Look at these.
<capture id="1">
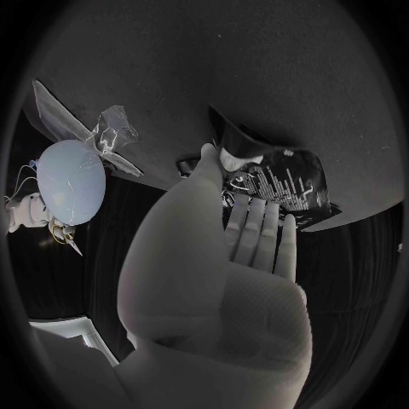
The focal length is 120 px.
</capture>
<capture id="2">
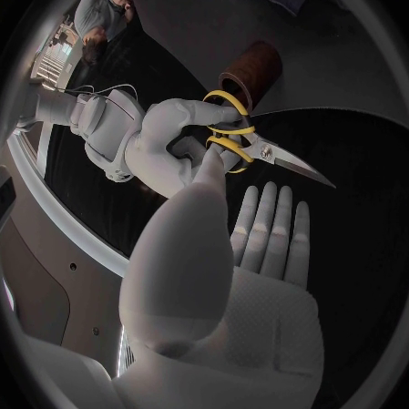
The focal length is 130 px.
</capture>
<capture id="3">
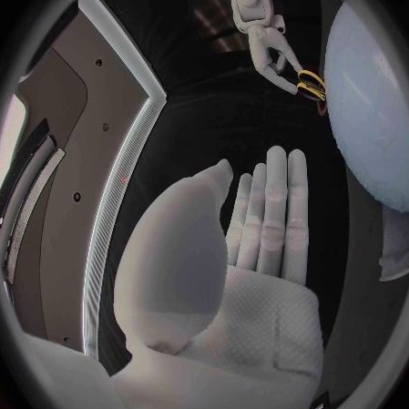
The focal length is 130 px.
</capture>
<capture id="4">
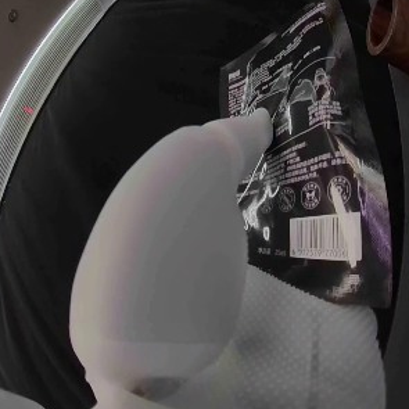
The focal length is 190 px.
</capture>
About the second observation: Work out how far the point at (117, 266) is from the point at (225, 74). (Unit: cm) Best guess: 150.1 centimeters.
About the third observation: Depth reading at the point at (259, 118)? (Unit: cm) Roughly 73.7 centimeters from the viewpoint.
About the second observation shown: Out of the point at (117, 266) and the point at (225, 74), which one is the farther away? That's the point at (117, 266).
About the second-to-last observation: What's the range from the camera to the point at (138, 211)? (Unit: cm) Depth: 103.1 centimeters.
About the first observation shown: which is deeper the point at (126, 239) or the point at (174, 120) It's the point at (126, 239).
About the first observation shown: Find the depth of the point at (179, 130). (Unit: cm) 11.2 centimeters or so.
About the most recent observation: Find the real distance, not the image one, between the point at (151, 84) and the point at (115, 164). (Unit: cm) ~31.9 centimeters
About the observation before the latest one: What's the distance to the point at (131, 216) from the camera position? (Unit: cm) About 107.1 centimeters.
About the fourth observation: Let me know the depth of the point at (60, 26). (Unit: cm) I'd say 79.6 centimeters.
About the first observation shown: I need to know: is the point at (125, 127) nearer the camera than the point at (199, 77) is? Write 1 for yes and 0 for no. 0
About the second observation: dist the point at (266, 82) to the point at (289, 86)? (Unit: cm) Just about 5.9 centimeters.
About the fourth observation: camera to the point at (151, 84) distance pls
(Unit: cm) 72.5 centimeters.
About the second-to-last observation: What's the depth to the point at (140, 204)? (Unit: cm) Around 104.1 centimeters.
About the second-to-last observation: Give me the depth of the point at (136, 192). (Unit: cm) Roughly 112.4 centimeters from the viewpoint.
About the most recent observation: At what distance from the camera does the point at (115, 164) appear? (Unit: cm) Its depth is about 67.8 centimeters.
